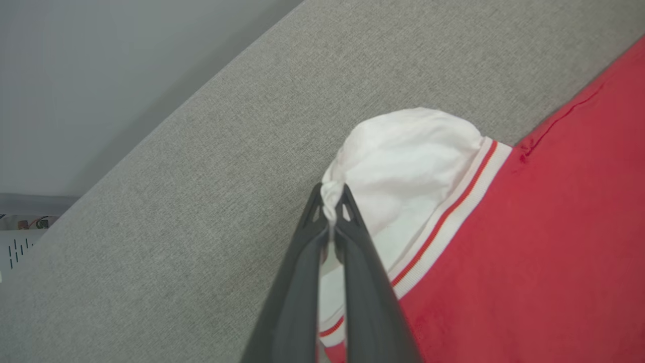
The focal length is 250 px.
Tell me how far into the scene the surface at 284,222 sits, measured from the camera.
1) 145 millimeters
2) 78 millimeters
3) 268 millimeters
1
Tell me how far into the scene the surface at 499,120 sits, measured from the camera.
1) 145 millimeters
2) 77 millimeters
1
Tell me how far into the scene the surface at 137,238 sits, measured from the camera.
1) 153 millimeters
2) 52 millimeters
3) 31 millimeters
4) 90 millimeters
1
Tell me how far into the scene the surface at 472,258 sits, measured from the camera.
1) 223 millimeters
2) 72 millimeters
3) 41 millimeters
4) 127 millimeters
4
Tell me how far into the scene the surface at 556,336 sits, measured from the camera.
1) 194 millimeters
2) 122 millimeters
2
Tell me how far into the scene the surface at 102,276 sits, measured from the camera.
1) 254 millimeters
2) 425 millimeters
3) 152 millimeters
3
